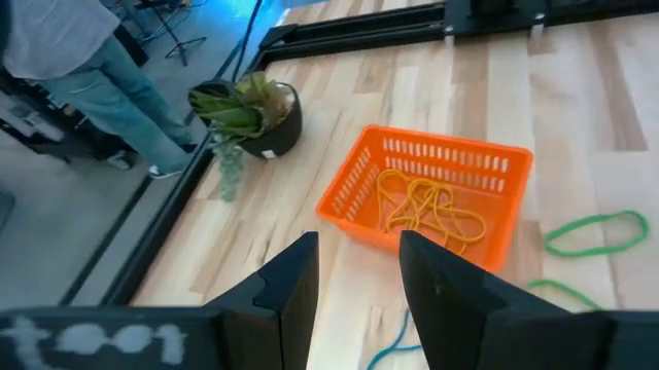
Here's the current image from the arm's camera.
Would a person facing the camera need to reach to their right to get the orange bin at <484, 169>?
no
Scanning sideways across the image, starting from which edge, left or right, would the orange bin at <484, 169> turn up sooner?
right
